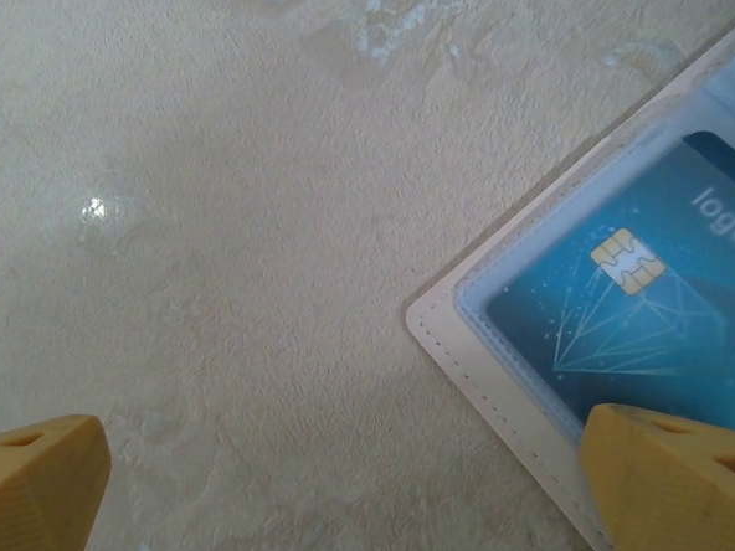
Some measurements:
Input: How far in the gripper's pointing direction does the blue credit card lie beyond the fingertips?
Output: 0.012 meters
Input: Which direction, left or right, aligns the end effector with the blue credit card?
[a] right
[b] left
Output: [a]
